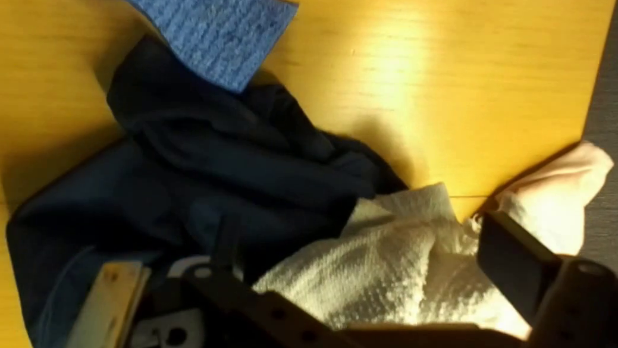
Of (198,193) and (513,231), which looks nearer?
(513,231)

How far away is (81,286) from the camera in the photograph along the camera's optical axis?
0.237m

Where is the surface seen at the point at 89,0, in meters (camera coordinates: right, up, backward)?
(-0.133, 0.105, -0.261)

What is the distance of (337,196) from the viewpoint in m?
0.275

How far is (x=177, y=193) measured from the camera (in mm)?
261

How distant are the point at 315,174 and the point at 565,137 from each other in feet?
0.678

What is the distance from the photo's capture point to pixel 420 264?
22.1 centimetres

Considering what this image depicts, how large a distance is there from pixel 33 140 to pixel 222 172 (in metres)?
0.132

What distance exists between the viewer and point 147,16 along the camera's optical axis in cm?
26.1

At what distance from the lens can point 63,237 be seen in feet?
0.779

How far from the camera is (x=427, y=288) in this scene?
0.219 metres

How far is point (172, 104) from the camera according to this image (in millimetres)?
258

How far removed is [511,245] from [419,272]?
87 mm

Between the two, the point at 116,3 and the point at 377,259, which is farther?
the point at 116,3

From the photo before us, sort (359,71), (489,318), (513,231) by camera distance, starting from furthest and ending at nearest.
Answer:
(359,71) > (489,318) > (513,231)

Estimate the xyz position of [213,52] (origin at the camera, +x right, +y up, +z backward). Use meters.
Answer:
(-0.060, 0.076, -0.273)

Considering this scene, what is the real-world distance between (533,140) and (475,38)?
93 mm

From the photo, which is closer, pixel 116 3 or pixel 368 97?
pixel 116 3

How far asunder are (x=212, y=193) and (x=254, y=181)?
27mm

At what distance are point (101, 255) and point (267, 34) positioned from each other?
0.167 meters

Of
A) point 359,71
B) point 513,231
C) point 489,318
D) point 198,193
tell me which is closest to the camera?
point 513,231

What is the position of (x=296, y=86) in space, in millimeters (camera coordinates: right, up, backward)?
(-9, 60, -300)

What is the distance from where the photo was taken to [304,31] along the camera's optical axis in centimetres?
28.9
